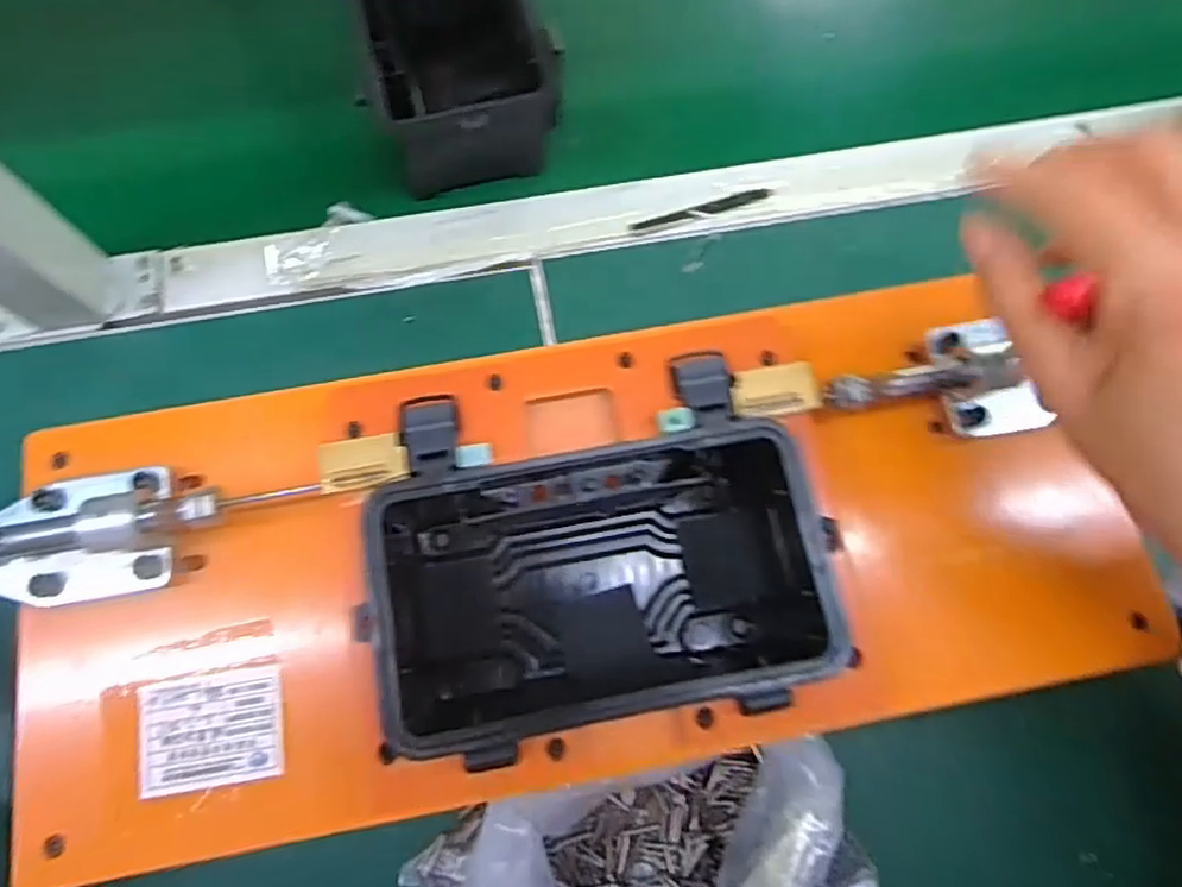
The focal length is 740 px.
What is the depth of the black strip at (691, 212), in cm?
45.1
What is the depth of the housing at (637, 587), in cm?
32.3
